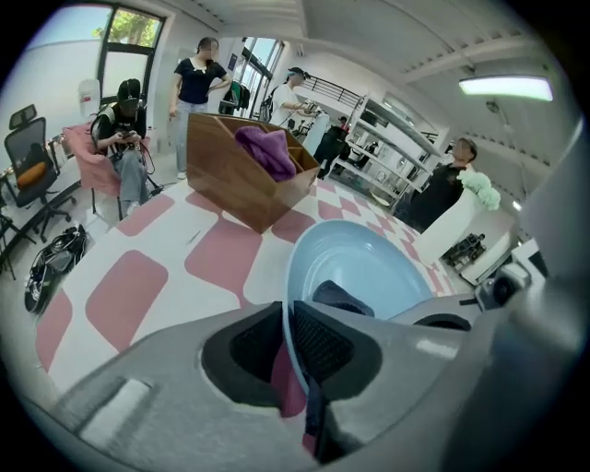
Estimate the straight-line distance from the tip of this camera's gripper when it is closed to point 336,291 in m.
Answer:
0.04

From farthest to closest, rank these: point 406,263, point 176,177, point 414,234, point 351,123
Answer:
point 351,123 → point 176,177 → point 414,234 → point 406,263

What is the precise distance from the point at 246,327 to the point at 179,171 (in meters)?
2.25

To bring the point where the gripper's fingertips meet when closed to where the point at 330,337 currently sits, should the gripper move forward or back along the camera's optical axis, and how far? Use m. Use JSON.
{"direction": "back", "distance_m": 0.043}

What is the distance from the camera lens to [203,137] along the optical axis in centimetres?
13.9

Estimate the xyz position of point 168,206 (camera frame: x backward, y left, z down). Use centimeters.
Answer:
(-15.6, 17.0, -3.9)

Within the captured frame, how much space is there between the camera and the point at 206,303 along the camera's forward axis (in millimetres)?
102

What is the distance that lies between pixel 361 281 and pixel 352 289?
0.02 m

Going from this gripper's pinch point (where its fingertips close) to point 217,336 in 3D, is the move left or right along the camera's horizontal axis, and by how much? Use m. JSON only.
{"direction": "left", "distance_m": 0.043}

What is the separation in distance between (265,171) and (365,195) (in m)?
3.25

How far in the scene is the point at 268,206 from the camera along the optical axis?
0.15 meters

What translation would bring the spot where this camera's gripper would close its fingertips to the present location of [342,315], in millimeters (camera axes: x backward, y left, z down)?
(30, -25, -1)

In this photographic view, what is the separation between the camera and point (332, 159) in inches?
79.97

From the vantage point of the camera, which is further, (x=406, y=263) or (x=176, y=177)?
(x=176, y=177)

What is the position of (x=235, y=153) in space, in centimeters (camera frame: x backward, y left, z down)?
(-13.4, 6.0, -8.7)

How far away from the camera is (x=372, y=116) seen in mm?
1707

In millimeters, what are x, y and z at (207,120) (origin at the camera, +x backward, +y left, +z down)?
(-124, 99, -135)

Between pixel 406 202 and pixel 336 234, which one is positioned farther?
pixel 406 202

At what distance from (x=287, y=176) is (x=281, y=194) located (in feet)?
0.08

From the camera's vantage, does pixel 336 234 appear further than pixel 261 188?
Yes

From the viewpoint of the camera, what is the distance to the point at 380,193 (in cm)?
280.5

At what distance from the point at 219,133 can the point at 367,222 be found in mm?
360

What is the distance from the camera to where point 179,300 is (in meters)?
0.09

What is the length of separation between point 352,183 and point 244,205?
3.43 metres

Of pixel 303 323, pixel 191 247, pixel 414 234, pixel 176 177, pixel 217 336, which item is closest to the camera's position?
pixel 217 336

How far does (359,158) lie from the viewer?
100.17 inches

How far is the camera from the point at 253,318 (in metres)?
0.08
